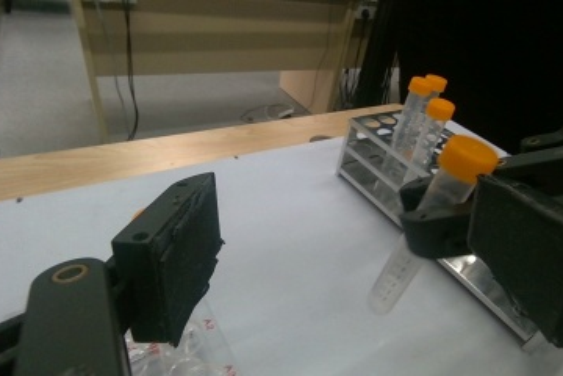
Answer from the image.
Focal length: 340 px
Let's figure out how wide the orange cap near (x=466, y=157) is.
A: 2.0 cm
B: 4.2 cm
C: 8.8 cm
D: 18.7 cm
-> A
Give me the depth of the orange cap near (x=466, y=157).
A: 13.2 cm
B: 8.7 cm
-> A
